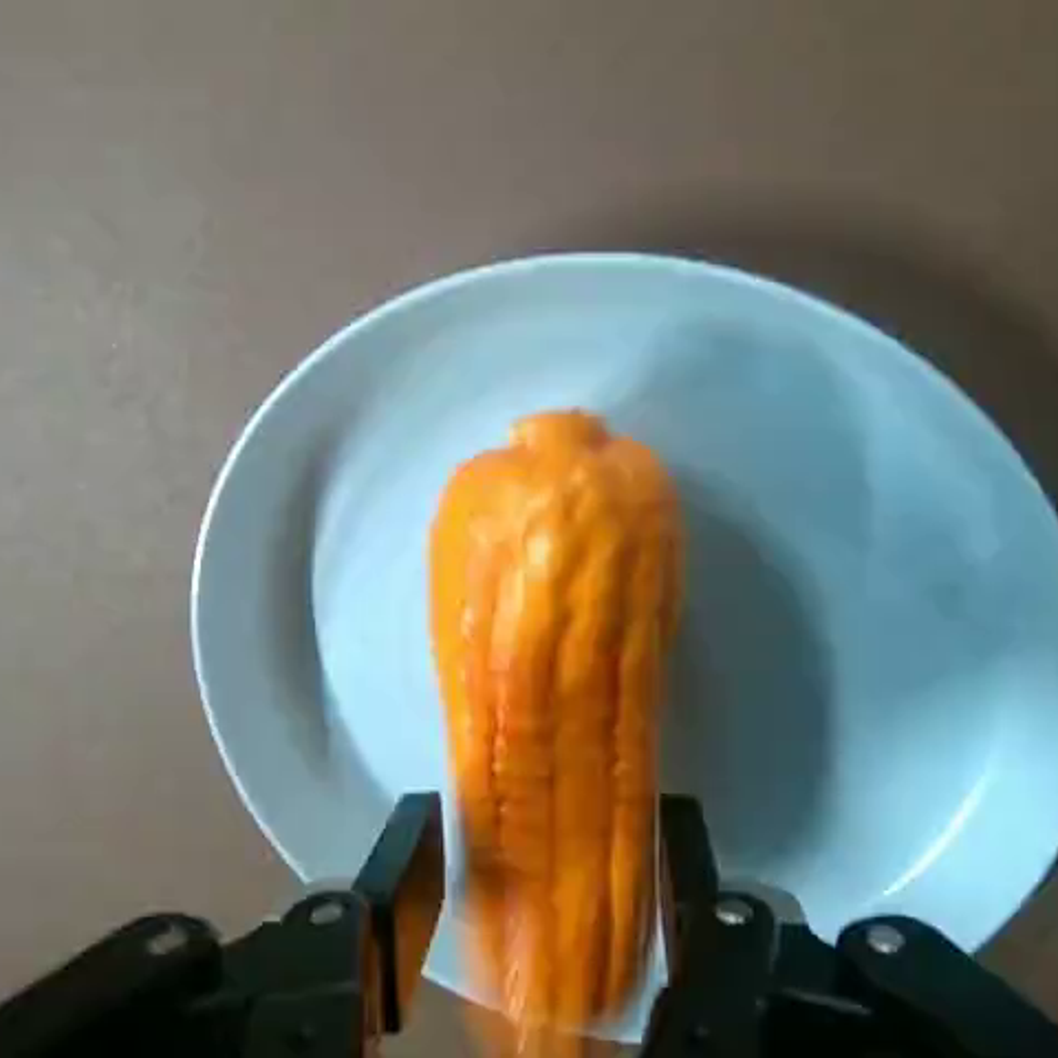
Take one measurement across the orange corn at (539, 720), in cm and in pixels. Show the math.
Actual span ≈ 3.6 cm
Opposite edges: (448, 720), (657, 720)
Apparent span = 657 − 448 = 209 px
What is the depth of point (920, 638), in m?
0.17
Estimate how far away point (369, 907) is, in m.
0.11
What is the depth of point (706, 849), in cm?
12.8
